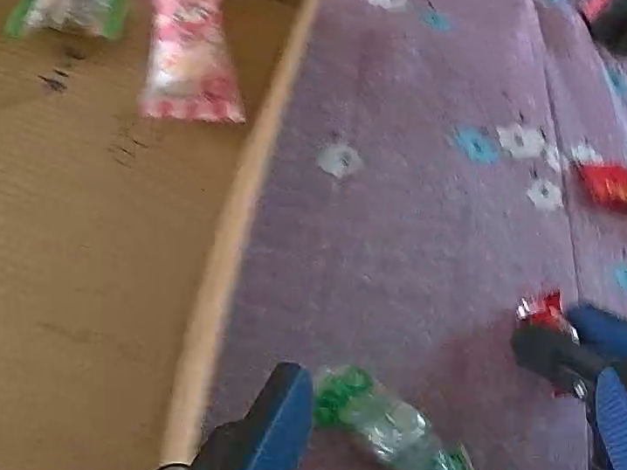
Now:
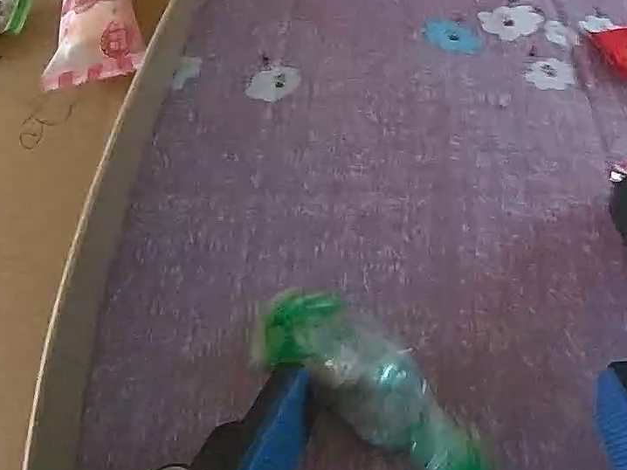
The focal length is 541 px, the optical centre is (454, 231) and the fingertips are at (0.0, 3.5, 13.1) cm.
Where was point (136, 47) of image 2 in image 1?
[232, 98]
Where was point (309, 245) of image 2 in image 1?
[361, 306]
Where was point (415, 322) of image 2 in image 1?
[433, 377]
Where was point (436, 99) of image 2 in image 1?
[461, 201]
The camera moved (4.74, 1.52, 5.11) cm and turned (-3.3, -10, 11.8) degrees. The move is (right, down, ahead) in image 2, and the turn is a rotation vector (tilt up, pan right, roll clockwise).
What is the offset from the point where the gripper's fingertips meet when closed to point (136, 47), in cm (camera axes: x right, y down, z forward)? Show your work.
Same point in image 1: (232, 98)
Lens distortion: too large to triangulate
Estimated depth ≈ 15.8 cm
Right of the camera ≈ -11.2 cm
Down from the camera ≈ -6.4 cm
Offset = (right, down, depth) − fingertips = (-11.2, -6.4, 15.8) − (0.0, 3.5, 13.1) = (-11.2, -9.9, 2.7) cm
Would the fingertips close on that exact spot? no
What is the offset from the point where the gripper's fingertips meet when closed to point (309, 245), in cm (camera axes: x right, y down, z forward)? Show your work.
Same point in image 1: (361, 306)
Lens distortion: small
Corrected for the turn = (361, 306) rotated by (3.3, 10, -11.8) degrees = (470, 281)
Disparity in x = 470 − 309 = 161 px
Pixels from centre = 470 − 454 = 16 px
Depth = (focal length × move right − pixels from centre × move ahead) / disparity = (541 × 4.74 − 16 × 5.11) / 161 = (2564.34 − 81.76) / 161 = 2482.58 / 161 = 15.4 cm
Right of the camera = (x − centre x) × depth / focal length = (309 − 454) × 15.4 / 541 = -4.1 cm
Down from the camera = (y − centre y) × depth / focal length = (245 − 231) × 15.4 / 541 = 0.4 cm
Offset = (right, down, depth) − fingertips = (-4.1, 0.4, 15.4) − (0.0, 3.5, 13.1) = (-4.1, -3.1, 2.3) cm
Would the fingertips close on that exact spot? no
